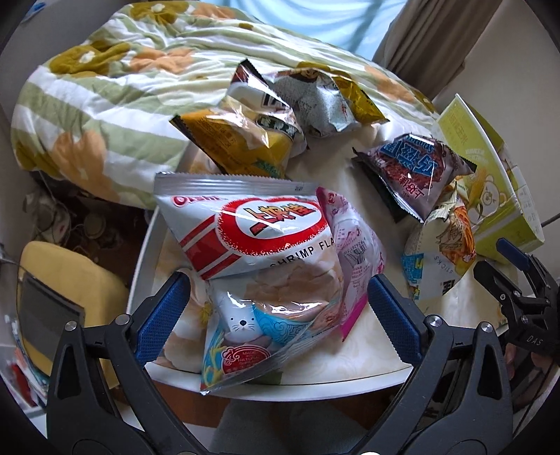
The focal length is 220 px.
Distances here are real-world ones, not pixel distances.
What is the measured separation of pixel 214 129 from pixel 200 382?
0.17 metres

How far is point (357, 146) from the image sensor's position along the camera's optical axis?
265 millimetres

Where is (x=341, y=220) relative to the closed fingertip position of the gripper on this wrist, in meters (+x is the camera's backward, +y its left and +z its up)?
(-0.014, -0.042, 0.031)

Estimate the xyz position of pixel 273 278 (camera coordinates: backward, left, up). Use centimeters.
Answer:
(-9.9, 0.3, -3.0)

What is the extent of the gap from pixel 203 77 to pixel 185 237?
658 millimetres

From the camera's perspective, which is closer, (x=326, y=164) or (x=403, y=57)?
(x=326, y=164)

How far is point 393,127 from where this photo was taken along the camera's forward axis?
26.8 centimetres

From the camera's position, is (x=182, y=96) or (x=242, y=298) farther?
(x=182, y=96)

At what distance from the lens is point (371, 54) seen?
3.660 feet

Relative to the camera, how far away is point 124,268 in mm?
706

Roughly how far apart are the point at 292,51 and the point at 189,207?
3.003 feet

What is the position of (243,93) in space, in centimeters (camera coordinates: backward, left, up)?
(-16.0, 3.1, 10.3)

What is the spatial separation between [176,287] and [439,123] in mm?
546

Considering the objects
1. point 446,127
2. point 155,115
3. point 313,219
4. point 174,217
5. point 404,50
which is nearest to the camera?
point 174,217

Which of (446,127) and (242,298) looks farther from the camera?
(446,127)

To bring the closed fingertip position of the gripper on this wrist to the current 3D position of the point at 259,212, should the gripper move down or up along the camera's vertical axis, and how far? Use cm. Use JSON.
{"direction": "up", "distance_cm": 3.6}

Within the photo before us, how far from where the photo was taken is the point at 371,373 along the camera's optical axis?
5.66 inches

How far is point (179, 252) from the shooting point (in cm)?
15.3

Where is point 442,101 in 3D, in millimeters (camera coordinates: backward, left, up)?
(-1048, -1148, 807)

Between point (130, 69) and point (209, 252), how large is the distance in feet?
2.60

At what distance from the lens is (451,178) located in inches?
7.04

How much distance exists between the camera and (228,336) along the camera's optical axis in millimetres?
89

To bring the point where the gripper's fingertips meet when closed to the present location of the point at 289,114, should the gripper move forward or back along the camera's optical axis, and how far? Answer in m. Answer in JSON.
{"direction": "forward", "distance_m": 0.026}

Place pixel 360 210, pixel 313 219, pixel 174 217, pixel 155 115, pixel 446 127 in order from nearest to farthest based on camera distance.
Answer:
pixel 174 217
pixel 313 219
pixel 360 210
pixel 446 127
pixel 155 115

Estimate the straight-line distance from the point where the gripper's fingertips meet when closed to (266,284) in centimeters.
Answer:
3.3

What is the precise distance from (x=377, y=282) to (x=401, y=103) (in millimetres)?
1044

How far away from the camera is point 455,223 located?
148 millimetres
